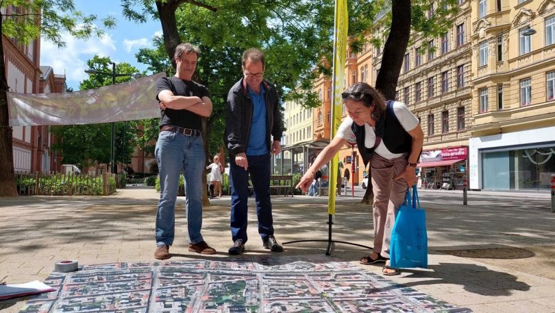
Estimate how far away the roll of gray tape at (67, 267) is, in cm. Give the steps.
Edges: (54, 266), (78, 266)
Actual span ~ 18.8 cm
Apparent span = 78 - 54 = 24 px
Focal length ~ 440 px
Distance from the camera = focal length * actual span / apparent span = 440 * 18.8 / 24 = 344.7 cm
